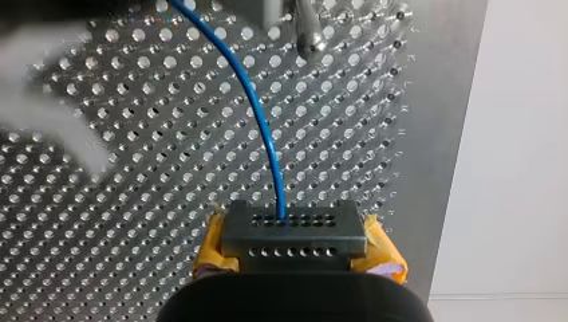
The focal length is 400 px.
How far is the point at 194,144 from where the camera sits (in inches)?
13.58

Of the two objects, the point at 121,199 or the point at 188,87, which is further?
the point at 121,199

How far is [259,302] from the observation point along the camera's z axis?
3.04 inches

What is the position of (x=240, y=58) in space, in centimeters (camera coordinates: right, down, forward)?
(-3.5, -8.7, 30.7)

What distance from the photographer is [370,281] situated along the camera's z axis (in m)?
0.083

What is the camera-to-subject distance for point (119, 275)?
41.1cm

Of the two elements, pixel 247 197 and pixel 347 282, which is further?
pixel 247 197

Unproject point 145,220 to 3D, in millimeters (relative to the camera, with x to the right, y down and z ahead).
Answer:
(-132, 45, 379)

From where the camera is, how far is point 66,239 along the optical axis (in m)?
0.390

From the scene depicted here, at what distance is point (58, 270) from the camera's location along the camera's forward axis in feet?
1.338

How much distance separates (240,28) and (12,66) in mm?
180

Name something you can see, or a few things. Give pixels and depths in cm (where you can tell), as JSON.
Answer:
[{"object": "perforated bench", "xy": [121, 201], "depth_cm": 36.9}, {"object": "blue cable", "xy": [260, 114]}]

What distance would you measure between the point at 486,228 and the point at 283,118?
22.6cm

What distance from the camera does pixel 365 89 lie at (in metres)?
0.317

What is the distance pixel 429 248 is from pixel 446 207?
0.158ft

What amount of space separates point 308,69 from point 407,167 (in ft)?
0.399

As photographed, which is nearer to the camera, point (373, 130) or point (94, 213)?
point (373, 130)

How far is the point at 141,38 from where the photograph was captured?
0.988ft
